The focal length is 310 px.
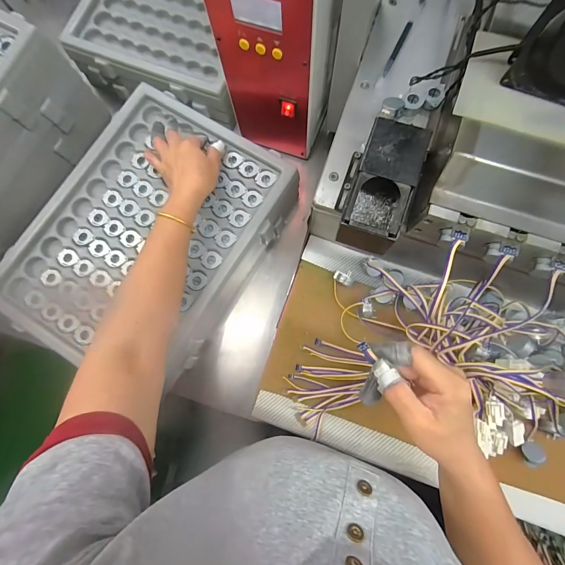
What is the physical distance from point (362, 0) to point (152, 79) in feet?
1.068

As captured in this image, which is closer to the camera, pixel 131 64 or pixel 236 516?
pixel 236 516

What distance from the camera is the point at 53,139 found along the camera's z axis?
0.477 m

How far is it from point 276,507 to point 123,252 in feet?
1.245

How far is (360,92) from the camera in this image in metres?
0.377

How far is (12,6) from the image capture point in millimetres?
619

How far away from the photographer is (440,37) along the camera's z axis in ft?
1.279

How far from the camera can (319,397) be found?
42.8cm

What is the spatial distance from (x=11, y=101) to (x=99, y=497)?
1.579 feet

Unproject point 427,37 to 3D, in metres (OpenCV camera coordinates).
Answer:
(0.181, -0.304, 0.387)

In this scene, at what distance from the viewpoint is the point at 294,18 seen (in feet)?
0.988

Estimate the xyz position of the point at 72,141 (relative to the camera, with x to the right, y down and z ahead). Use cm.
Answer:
(-33.9, -22.7, 50.3)

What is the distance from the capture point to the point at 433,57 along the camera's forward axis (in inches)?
15.18

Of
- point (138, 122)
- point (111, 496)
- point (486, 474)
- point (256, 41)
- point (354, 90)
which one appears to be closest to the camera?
point (111, 496)

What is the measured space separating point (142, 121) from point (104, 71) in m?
0.130

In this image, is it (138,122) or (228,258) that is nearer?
(228,258)

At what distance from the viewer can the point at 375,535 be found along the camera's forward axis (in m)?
0.227

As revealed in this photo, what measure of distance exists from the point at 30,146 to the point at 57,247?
0.491 feet

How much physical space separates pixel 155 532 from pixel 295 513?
93mm

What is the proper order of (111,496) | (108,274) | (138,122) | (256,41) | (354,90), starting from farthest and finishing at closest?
(138,122), (108,274), (354,90), (256,41), (111,496)

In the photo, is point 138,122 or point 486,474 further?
point 138,122

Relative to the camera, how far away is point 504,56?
272 millimetres

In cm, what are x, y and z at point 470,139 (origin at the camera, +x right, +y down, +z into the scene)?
(16.1, -12.3, 26.7)
